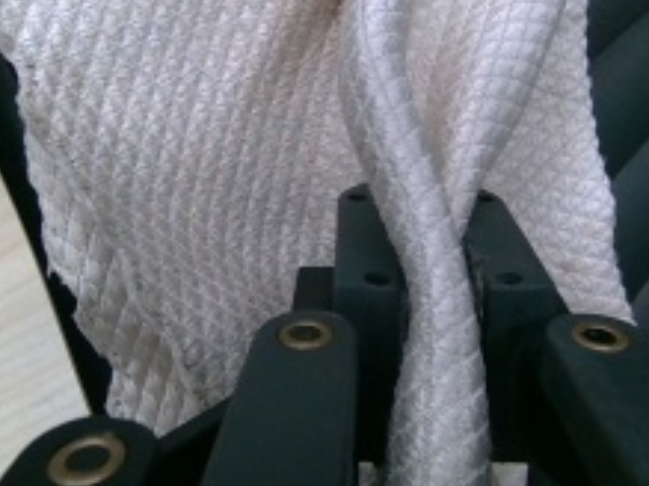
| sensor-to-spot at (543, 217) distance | 138 millimeters. |
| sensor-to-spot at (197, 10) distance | 127 millimeters. |
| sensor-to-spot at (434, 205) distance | 92 millimeters. |
